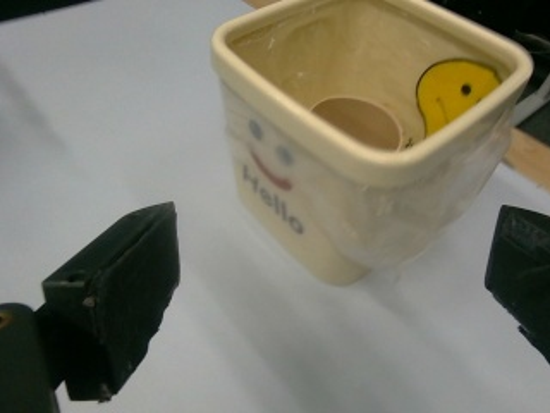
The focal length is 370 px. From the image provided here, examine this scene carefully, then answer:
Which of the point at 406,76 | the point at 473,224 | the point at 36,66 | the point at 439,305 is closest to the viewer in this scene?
the point at 439,305

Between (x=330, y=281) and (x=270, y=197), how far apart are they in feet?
0.260

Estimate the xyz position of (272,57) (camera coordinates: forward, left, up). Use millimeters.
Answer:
(271, 1, 108)

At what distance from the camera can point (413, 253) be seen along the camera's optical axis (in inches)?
9.29

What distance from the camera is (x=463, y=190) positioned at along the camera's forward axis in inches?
8.66

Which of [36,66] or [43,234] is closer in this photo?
[43,234]

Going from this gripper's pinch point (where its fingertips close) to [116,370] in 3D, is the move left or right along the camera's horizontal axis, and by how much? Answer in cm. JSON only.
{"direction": "left", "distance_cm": 4.3}

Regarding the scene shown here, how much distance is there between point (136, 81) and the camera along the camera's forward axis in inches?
17.12

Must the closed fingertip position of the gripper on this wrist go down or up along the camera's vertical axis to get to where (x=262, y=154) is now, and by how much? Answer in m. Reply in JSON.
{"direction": "up", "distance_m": 0.041}

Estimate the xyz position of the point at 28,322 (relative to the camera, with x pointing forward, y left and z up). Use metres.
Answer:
(0.061, 0.039, -0.018)

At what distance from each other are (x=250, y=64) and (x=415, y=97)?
0.143 m

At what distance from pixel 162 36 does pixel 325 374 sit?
1.481ft

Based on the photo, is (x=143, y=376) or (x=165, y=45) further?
(x=165, y=45)

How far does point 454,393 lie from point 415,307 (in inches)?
2.45

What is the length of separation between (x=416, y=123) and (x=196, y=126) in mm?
217

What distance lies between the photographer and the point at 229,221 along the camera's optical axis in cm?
32.3

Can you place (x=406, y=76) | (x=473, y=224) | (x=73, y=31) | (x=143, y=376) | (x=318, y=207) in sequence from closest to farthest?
(x=318, y=207)
(x=143, y=376)
(x=406, y=76)
(x=473, y=224)
(x=73, y=31)

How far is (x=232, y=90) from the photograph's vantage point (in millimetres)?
233

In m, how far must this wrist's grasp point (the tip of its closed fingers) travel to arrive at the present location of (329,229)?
0.120

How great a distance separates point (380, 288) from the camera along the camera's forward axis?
289 millimetres

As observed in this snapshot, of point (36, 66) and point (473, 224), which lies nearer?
point (473, 224)

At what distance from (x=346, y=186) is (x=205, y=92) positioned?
0.290 m

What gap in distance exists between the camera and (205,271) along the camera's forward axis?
294mm

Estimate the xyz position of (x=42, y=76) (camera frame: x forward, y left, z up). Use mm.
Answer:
(433, 262, 146)

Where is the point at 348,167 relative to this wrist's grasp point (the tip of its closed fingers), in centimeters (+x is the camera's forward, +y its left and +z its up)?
(6.7, -2.0, 2.5)

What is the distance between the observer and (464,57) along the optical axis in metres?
0.258

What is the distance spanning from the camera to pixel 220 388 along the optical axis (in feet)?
0.800
